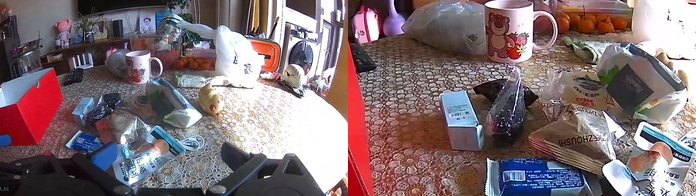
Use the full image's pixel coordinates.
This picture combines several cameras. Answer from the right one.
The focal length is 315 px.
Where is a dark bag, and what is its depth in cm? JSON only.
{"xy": [508, 108], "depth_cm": 31.2}
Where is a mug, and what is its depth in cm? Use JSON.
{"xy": [508, 28], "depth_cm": 48.0}
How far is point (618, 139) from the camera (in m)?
0.324
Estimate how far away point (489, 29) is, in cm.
49.6
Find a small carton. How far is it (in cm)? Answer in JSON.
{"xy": [459, 119], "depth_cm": 31.7}
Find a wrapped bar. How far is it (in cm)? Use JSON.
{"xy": [539, 179], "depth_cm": 26.3}
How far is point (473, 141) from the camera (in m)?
0.315
